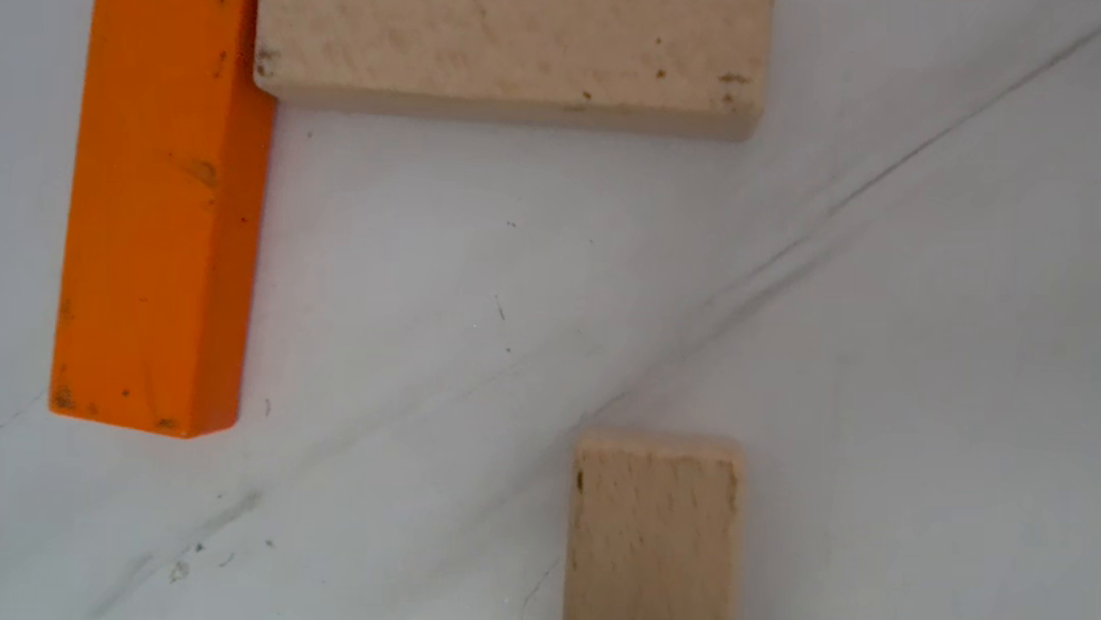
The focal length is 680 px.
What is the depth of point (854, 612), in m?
0.126
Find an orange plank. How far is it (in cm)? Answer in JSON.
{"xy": [176, 120], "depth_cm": 12.3}
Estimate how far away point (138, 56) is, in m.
0.124
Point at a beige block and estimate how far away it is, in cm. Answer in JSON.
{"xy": [562, 23], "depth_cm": 11.6}
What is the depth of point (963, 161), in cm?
12.2
